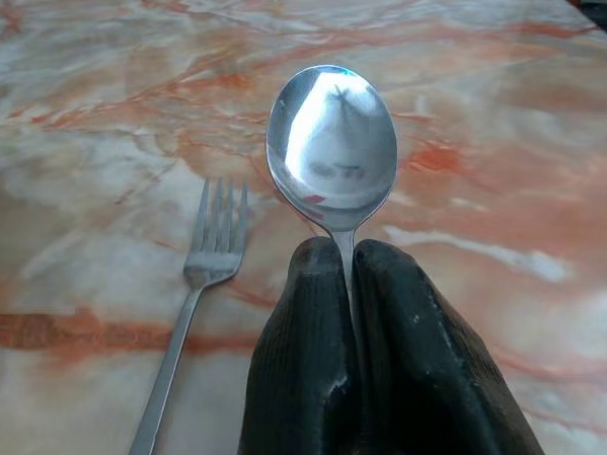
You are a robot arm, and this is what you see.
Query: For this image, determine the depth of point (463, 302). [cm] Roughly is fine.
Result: 15 cm
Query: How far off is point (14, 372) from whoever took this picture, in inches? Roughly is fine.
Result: 5 in
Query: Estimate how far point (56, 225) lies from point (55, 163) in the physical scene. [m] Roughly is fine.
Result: 0.06 m
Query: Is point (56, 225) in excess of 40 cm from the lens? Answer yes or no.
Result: No
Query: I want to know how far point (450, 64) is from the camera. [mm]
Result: 329 mm
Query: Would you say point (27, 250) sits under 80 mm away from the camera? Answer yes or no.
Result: No
